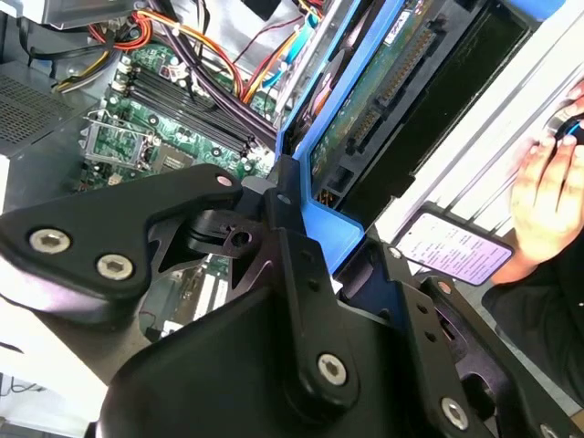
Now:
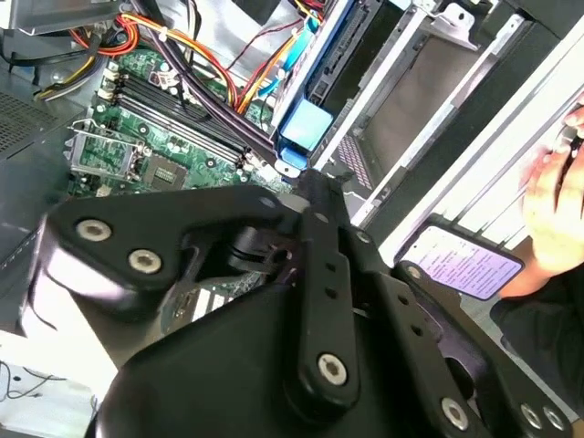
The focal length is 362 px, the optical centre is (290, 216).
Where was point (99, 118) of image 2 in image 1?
[111, 109]
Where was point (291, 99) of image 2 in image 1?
[293, 88]
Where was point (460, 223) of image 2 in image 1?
[453, 210]
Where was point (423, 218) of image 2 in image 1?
[418, 206]
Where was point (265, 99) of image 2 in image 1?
[267, 92]
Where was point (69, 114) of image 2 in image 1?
[84, 105]
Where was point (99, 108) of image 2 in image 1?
[112, 99]
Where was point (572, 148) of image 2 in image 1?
[557, 139]
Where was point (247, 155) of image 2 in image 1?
[251, 144]
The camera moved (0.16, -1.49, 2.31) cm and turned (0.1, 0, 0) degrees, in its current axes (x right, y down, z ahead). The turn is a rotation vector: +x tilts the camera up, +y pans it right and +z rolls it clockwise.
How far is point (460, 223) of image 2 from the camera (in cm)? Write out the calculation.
Same point in image 1: (453, 210)
Lens distortion: small
With the camera's turn undone = (453, 210) rotated by (-0.1, 0, 0) degrees = (453, 211)
Parallax in y = 211 - 223 = -12 px
Pixels from centre = 211 - 216 = -5 px
Depth = (focal length * move down - pixels from centre * move ahead) / parallax = (362 * (-1.49) - (-5) * 2.31) / (-12) = (-539.38 - (-11.55)) / (-12) = -527.83 / (-12) = 44.0 cm
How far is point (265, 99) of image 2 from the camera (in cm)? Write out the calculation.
Same point in image 1: (267, 92)
Lens distortion: small
With the camera's turn undone = (267, 92) rotated by (-0.1, 0, 0) degrees = (267, 93)
Parallax in y = 93 - 99 = -6 px, too small to triangulate
Depth ~ 35.4 cm
